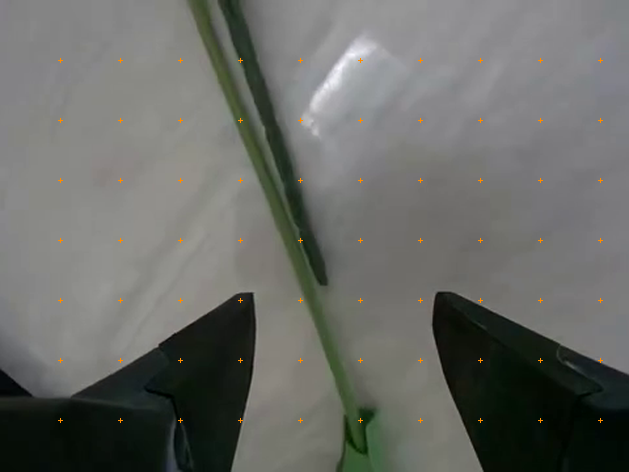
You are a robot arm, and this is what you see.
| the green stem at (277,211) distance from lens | 0.140 m |
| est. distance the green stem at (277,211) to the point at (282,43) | 0.053 m |
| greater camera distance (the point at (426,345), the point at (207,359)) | the point at (426,345) |
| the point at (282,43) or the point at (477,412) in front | the point at (477,412) |
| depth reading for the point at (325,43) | 0.131 m |
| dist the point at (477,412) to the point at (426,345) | 0.058 m |
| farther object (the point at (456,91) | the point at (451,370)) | the point at (456,91) |
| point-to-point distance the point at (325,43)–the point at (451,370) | 0.100 m |
